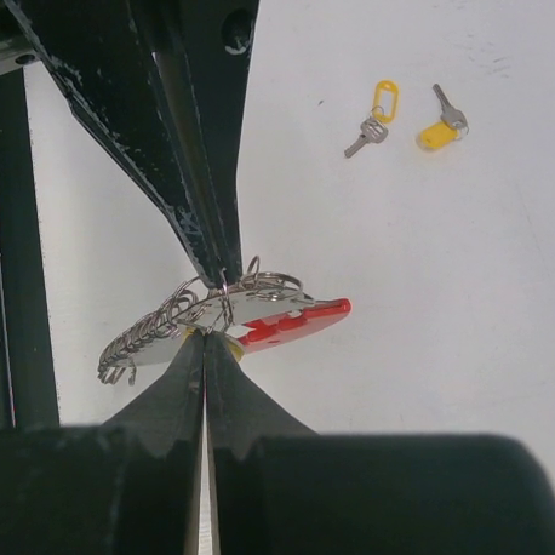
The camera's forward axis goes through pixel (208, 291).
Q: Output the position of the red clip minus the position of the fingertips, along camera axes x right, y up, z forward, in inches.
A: (2.1, 0.2, 2.6)
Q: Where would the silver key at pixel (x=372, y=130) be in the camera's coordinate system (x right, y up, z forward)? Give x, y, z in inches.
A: (6.2, 6.0, 17.7)
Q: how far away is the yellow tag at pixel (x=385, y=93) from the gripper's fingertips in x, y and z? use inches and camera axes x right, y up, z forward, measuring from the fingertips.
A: (6.9, 8.3, 12.3)
